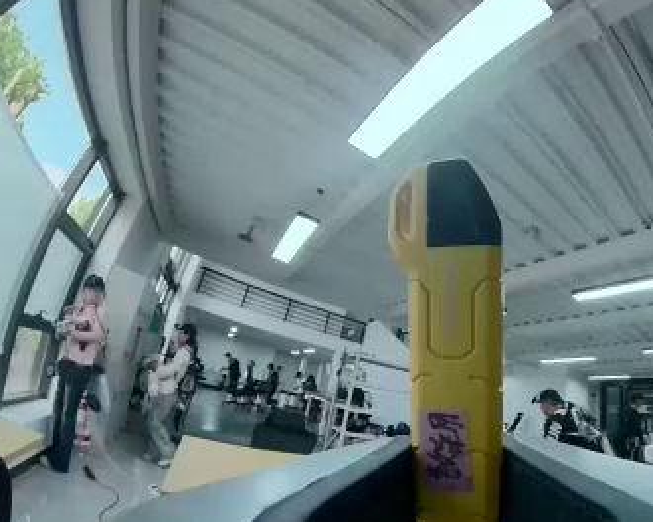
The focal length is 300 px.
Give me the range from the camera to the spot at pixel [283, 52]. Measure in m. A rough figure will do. It's 1.74 meters away.
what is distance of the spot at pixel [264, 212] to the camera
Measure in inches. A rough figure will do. I'd say 144 inches.
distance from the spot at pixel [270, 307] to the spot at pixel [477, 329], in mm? 5905 millimeters
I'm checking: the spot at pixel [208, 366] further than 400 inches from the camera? no
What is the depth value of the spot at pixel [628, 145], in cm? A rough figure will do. Maybe 118 centimeters.
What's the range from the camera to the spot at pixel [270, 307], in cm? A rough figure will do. I'd say 582 centimeters.
